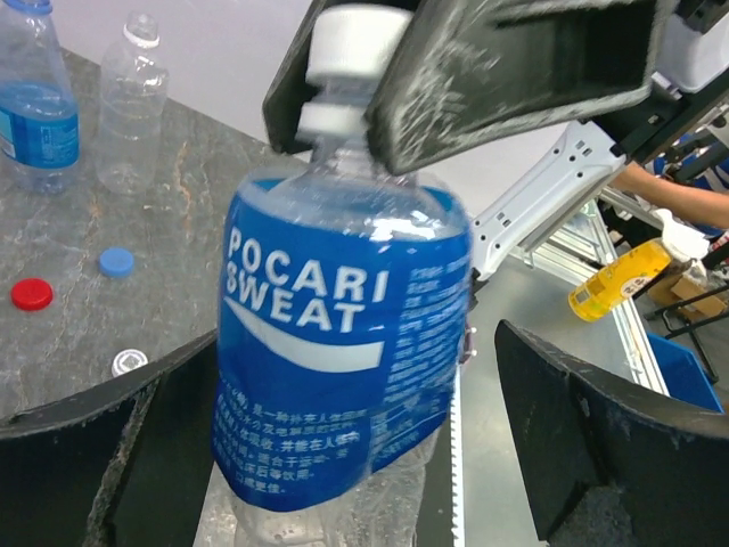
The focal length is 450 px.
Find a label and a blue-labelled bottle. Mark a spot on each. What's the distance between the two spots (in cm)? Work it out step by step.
Label: at (343, 327), depth ≈ 7.9 cm
Blue-labelled bottle: at (347, 255), depth ≈ 7.5 cm
Difference across the image ≈ 1.2 cm
Depth difference = 7.9 - 7.5 = 0.4 cm
Total distance = sqrt(difference across the image^2 + depth difference^2) = sqrt(1.2^2 + 0.4^2) = 1.3 cm
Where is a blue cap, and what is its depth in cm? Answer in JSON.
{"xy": [115, 261], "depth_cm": 47.6}
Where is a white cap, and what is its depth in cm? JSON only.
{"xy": [681, 239], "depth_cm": 68.7}
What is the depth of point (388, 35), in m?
0.084
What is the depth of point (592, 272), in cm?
96.6
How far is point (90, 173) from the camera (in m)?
0.542
